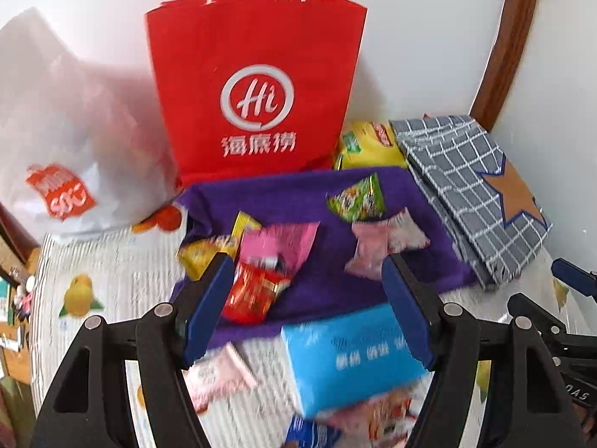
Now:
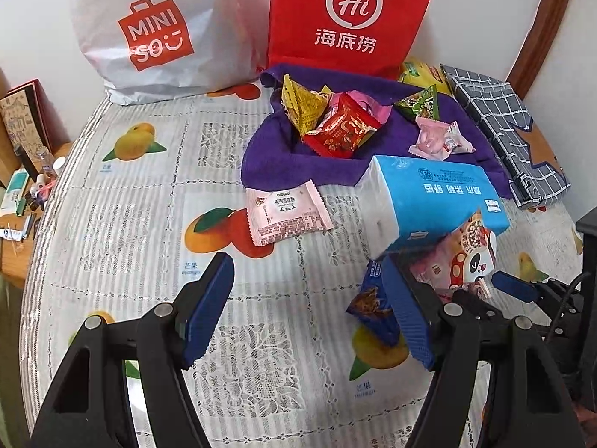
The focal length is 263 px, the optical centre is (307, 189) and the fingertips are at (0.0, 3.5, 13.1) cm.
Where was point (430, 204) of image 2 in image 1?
[342, 380]
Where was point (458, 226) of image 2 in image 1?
[376, 393]
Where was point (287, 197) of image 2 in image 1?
[208, 368]
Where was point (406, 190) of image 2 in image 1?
[314, 373]
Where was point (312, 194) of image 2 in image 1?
[234, 358]
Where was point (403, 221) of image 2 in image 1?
[310, 407]
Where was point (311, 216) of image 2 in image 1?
[233, 381]
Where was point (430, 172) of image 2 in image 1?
[346, 339]
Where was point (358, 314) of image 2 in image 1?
out of view
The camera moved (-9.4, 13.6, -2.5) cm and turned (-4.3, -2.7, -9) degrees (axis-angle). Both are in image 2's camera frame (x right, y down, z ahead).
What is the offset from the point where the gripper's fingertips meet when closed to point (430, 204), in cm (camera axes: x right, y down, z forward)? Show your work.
In image 1: (342, 380)
Lens distortion: too large to triangulate
Estimated depth ≈ 21.3 cm
Right of the camera ≈ 10.8 cm
Down from the camera ≈ 1.4 cm
Offset = (right, down, depth) − fingertips = (10.8, 1.4, 21.3) − (0.0, 3.5, 13.1) = (10.8, -2.1, 8.2) cm
Would closing now pinch that exact spot? no
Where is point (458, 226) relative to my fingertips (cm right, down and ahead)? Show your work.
In image 1: (376, 393)
Lens distortion: too large to triangulate
Estimated depth ≈ 20.7 cm
Right of the camera ≈ 13.5 cm
Down from the camera ≈ 3.3 cm
Offset = (right, down, depth) − fingertips = (13.5, 3.3, 20.7) − (0.0, 3.5, 13.1) = (13.5, -0.2, 7.6) cm
Would closing now pinch that exact spot? no
